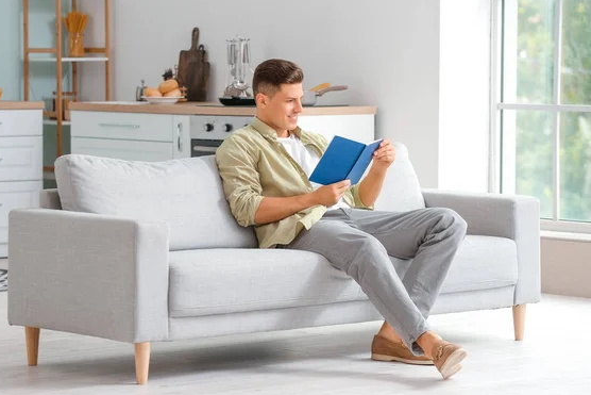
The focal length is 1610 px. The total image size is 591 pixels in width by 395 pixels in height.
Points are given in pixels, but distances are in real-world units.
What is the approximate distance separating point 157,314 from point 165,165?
3.01 ft

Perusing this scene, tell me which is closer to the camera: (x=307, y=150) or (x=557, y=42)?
(x=307, y=150)

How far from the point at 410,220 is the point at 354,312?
0.37 m

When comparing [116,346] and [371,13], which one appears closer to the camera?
[116,346]

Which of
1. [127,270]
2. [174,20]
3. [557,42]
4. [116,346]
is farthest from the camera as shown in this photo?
[174,20]

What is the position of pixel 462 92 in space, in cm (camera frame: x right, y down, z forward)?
(79, -50, 760)

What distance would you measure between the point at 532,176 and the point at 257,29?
5.66ft

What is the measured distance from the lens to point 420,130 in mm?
7566

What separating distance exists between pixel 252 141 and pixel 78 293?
861 millimetres

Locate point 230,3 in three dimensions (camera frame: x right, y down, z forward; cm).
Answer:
(-35, -104, 865)

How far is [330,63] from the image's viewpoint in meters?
8.03

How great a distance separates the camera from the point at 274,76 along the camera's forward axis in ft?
17.7

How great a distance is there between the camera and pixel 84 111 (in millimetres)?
8525

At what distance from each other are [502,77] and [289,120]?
2.54 meters

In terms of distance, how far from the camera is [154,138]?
8.04m

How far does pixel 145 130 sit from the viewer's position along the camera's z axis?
810 cm

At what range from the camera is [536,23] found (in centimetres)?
757

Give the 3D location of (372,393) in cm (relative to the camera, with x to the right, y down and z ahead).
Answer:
(22, 56, 462)

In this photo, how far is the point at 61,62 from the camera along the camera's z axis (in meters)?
9.44

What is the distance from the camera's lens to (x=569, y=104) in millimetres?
7429

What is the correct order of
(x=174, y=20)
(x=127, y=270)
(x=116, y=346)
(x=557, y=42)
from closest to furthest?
1. (x=127, y=270)
2. (x=116, y=346)
3. (x=557, y=42)
4. (x=174, y=20)

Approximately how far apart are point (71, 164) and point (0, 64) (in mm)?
5149
